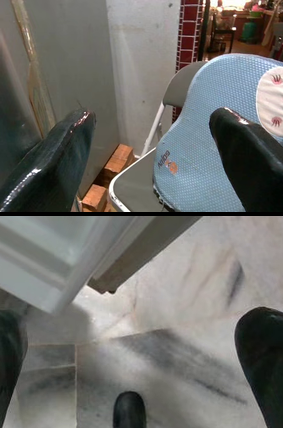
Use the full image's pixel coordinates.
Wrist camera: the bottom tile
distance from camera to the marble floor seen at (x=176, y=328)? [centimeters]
76.4 cm
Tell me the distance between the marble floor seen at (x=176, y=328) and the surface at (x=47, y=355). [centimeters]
28.2 cm
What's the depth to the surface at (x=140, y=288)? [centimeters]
74.7 cm
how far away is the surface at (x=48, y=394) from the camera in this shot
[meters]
0.654 m
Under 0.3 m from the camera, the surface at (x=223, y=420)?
no
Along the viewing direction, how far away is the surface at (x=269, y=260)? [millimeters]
879 mm
